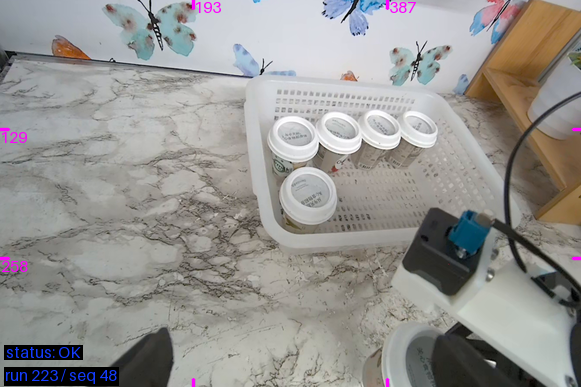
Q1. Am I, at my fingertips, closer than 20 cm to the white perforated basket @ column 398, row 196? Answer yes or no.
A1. No

